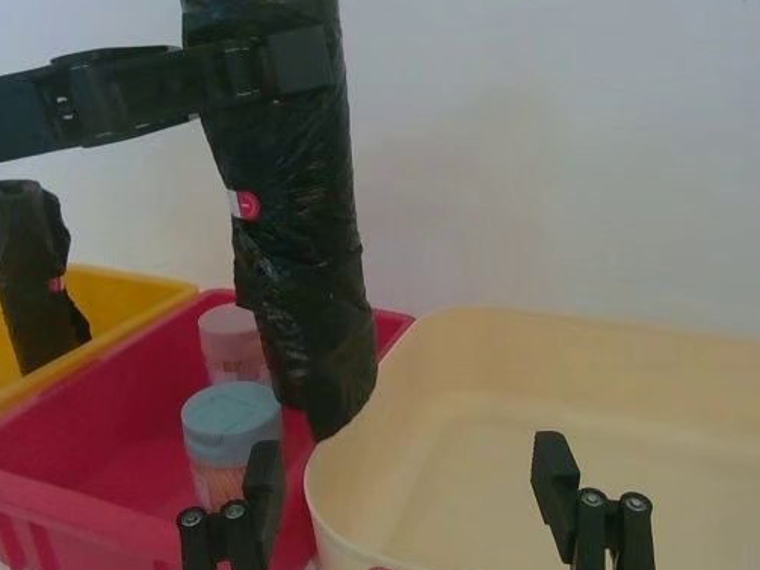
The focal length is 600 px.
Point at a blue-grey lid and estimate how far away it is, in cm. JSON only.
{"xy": [225, 416], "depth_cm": 29.3}
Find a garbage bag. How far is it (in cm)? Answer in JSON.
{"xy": [24, 233], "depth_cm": 40.5}
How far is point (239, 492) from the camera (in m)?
0.29
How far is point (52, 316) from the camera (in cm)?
43.8
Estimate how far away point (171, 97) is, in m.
0.18
